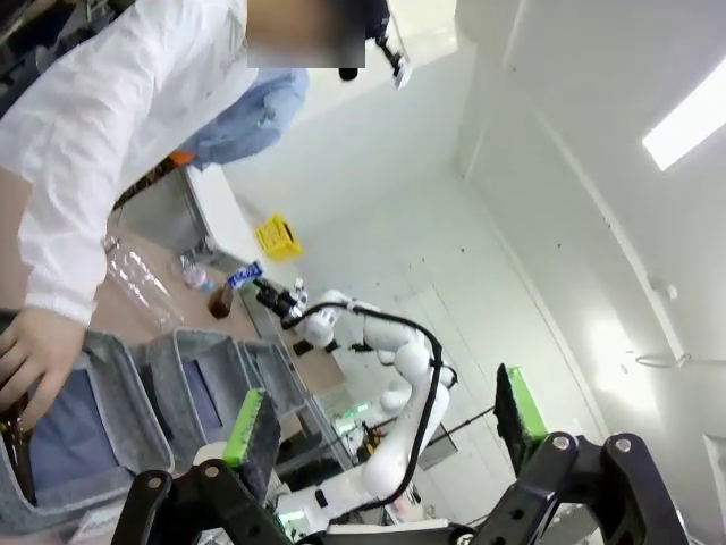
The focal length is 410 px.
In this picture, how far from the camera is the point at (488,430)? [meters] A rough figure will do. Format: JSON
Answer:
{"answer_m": 3.6}
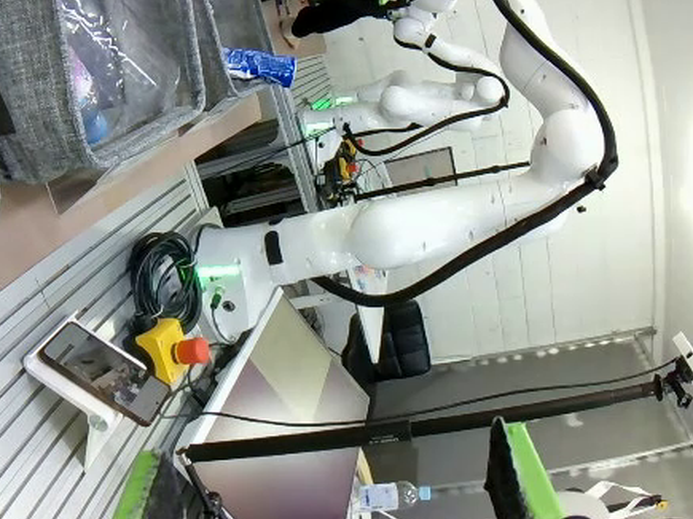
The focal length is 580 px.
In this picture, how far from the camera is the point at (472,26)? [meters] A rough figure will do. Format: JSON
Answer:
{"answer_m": 3.2}
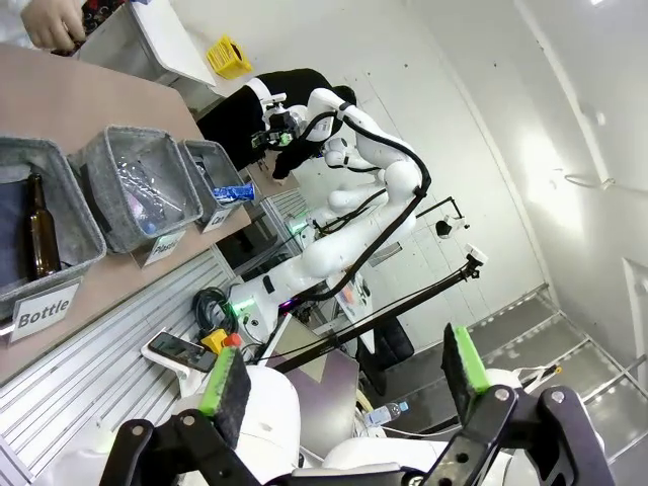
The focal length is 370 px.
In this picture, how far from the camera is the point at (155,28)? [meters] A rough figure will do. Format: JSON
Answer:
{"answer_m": 1.3}
